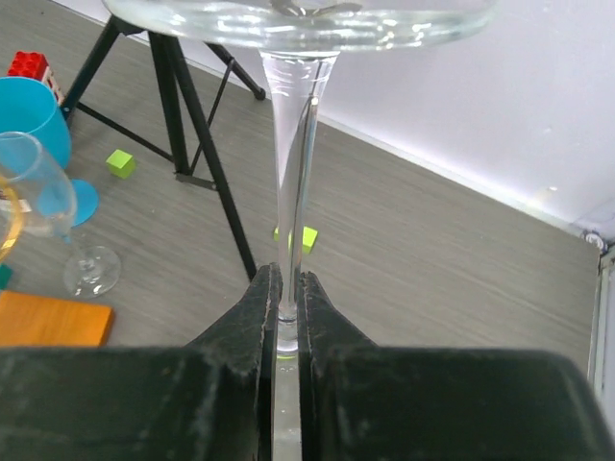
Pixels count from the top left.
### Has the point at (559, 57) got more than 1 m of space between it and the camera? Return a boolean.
False

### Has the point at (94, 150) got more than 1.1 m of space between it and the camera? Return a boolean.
False

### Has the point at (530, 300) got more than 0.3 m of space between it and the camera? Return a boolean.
True

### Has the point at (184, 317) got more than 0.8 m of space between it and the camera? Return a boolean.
False

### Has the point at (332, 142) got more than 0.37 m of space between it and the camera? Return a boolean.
True

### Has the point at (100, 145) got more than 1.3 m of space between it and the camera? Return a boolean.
False

